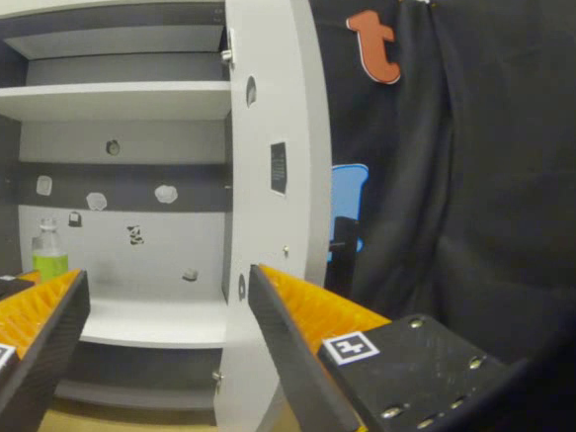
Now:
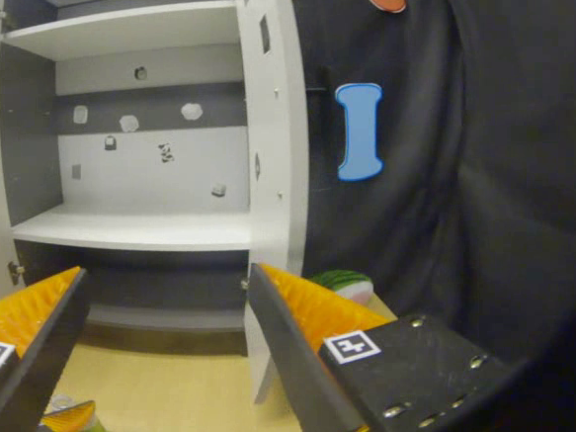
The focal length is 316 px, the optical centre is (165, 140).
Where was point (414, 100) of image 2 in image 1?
[402, 175]
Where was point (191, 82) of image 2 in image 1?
[167, 162]
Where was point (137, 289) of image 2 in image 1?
[98, 369]
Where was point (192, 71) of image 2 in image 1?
[169, 150]
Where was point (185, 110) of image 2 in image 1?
[158, 192]
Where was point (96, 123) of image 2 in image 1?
[60, 196]
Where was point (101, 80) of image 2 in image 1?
[69, 150]
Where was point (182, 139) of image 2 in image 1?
[153, 222]
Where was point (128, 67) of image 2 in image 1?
[100, 139]
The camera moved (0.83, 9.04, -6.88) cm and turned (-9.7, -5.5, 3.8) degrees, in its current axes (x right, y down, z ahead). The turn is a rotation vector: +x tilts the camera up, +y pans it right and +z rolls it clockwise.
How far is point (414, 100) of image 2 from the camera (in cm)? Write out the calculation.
Same point in image 1: (402, 175)
Lens distortion: too large to triangulate
Depth by eye ≈ 76.1 cm
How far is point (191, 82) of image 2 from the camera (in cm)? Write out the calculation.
Same point in image 1: (167, 162)
Lens distortion: too large to triangulate
Depth by eye ≈ 77.4 cm
